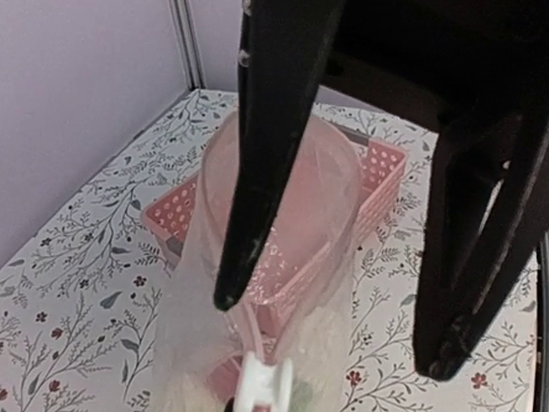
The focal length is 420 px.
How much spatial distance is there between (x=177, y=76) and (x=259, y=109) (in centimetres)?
90.1

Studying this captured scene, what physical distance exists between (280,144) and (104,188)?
0.66 m

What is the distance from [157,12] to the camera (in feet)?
2.57

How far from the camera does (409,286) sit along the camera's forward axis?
0.47 m

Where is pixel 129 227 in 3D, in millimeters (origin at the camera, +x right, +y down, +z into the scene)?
(-211, 31, 590)

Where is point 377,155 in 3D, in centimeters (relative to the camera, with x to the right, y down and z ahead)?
(14.1, -6.9, 56.2)

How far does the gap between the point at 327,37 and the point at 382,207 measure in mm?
484

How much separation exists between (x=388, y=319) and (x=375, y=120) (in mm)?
422

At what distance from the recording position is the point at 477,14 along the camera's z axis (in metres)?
0.08

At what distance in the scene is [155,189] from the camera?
649 millimetres

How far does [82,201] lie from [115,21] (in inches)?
13.11

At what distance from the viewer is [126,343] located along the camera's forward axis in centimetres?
44.3

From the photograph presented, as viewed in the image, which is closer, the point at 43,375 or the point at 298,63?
the point at 298,63

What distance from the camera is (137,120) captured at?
0.81 meters

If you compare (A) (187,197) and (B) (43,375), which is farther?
(A) (187,197)

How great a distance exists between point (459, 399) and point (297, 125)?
1.314 feet

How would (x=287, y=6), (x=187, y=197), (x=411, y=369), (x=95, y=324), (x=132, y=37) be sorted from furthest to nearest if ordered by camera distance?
(x=132, y=37) → (x=187, y=197) → (x=95, y=324) → (x=411, y=369) → (x=287, y=6)

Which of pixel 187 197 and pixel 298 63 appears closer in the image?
pixel 298 63

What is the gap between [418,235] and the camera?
0.53 m

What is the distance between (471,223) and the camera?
103mm

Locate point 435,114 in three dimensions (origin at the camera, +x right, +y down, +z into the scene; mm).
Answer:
(49, -27, 120)

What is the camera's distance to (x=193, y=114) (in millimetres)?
823

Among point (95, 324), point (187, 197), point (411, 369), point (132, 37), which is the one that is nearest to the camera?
point (411, 369)
